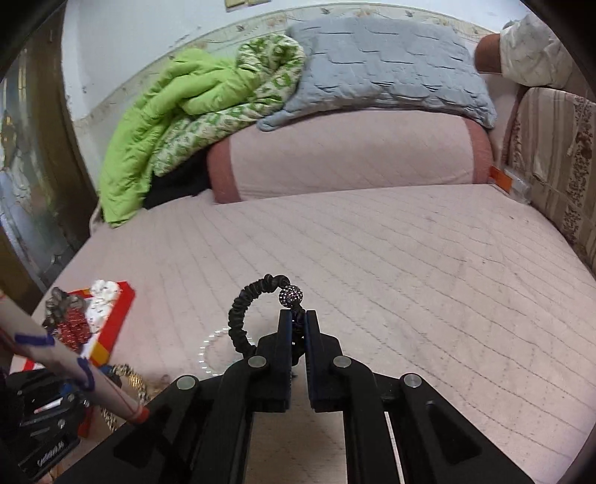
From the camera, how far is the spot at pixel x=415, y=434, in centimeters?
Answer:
about 4.5 cm
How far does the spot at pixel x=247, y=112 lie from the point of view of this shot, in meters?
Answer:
about 0.487 m
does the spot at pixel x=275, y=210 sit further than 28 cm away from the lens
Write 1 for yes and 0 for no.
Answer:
1
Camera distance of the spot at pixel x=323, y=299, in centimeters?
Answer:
about 26.4 cm
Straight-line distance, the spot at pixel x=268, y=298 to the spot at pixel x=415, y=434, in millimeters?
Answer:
about 247 mm
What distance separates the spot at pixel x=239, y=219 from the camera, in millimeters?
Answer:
about 467 mm
